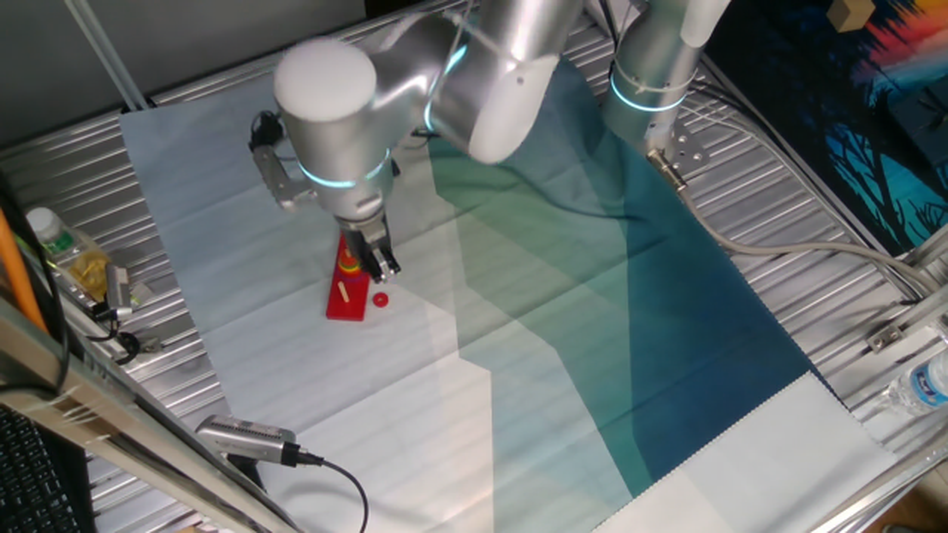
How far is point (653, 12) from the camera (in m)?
0.947
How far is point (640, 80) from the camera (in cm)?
104.2
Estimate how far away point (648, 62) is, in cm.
101.0
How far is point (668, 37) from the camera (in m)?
0.961
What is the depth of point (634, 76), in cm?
104.3
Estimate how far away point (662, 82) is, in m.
1.033
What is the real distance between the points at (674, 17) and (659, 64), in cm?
8.9
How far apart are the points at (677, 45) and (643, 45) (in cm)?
5.0
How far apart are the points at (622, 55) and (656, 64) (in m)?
0.062
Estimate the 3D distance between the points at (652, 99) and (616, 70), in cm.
7.3
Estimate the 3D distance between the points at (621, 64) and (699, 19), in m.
0.162
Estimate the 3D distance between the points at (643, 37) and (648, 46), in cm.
1.4
